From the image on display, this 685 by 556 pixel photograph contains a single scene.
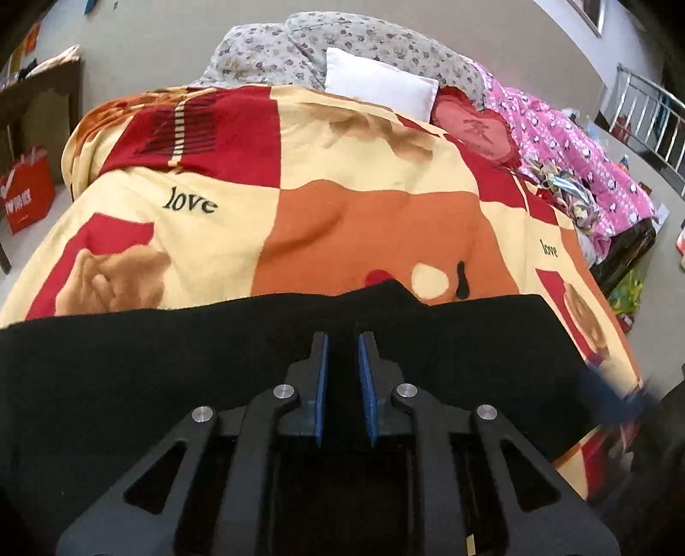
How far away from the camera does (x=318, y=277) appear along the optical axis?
0.17 meters

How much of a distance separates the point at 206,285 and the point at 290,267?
0.186 ft

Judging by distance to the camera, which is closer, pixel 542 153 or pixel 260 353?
pixel 260 353

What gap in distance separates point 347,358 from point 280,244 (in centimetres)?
9.9

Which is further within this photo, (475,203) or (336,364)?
(475,203)

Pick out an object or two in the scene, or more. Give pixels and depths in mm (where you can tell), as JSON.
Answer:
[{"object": "blanket", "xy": [364, 223], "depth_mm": 225}, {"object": "grey flowered quilt", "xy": [343, 47]}, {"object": "pink patterned quilt", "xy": [574, 150]}, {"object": "red heart cushion", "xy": [475, 128], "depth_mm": 757}, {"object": "black pants", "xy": [171, 364], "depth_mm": 90}, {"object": "white pillow", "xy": [381, 88], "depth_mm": 667}]

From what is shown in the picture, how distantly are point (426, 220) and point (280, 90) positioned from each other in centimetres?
32.6

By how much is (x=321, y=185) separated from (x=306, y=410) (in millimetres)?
212

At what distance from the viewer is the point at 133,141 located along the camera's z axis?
0.732 ft

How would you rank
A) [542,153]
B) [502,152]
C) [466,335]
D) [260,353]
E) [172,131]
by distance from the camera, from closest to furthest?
[260,353] → [466,335] → [172,131] → [502,152] → [542,153]

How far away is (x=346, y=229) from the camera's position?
0.22 metres

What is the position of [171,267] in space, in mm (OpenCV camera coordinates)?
(-109, -8, 146)

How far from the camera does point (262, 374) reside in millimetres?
102

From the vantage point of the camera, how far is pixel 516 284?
0.23m

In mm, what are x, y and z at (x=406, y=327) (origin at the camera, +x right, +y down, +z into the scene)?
(35, 25, 133)

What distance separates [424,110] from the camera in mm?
740

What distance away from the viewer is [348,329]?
0.13 metres

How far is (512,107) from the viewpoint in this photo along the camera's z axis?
840mm
